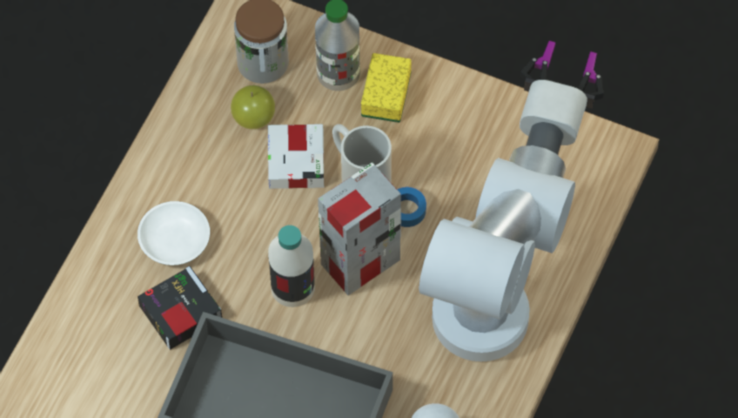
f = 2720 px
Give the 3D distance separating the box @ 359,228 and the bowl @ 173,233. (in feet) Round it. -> 1
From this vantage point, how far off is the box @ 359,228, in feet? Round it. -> 12
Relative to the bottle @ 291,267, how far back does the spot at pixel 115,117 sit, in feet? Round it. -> 4
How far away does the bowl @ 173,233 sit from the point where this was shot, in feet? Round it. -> 12
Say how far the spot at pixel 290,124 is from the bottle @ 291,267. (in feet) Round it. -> 1
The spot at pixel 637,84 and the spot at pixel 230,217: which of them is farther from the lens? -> spot at pixel 637,84
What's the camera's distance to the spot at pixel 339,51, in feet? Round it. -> 12
